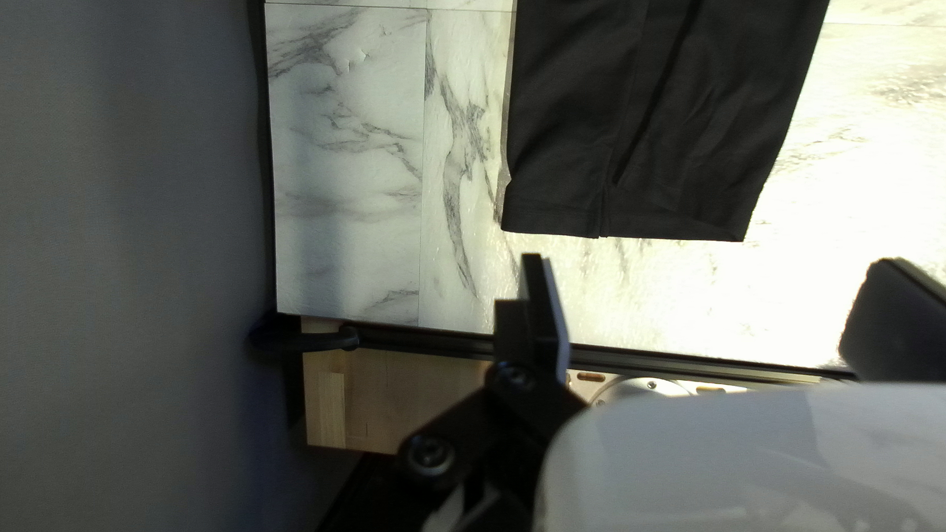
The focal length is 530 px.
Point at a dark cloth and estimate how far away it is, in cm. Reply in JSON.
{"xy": [655, 87], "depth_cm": 46.7}
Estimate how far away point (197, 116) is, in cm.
45.2
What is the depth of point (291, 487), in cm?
67.5
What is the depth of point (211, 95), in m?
0.466
